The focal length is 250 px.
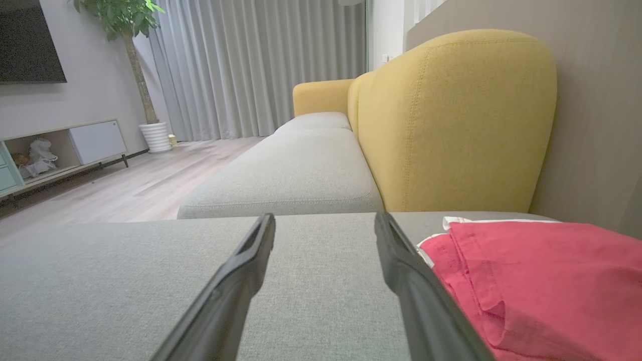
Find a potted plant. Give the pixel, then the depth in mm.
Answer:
(140, 74), 2955 mm

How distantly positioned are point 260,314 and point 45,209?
2.298 metres

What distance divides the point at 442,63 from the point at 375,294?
0.428 metres

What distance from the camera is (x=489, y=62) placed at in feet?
1.407

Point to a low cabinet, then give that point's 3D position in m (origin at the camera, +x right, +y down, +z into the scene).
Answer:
(65,150), at (-2.175, -0.425, 2.010)

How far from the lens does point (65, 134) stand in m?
1.961

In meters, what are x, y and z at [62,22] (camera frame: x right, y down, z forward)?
(-2.449, -1.686, 2.147)

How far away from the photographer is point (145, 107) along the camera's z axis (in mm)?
3058

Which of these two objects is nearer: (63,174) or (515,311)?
(515,311)

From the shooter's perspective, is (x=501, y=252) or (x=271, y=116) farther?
(x=271, y=116)

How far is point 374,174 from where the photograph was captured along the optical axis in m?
0.797

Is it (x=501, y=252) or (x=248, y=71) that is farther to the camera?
(x=248, y=71)

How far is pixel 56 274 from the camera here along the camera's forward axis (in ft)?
1.069

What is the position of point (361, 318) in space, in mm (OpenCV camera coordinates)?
(37, 109, 228)

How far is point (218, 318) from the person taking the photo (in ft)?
0.209

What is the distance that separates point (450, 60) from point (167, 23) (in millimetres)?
4216

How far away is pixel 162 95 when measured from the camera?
357.0 centimetres

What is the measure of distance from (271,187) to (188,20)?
12.691ft

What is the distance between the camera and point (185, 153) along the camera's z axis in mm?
3021
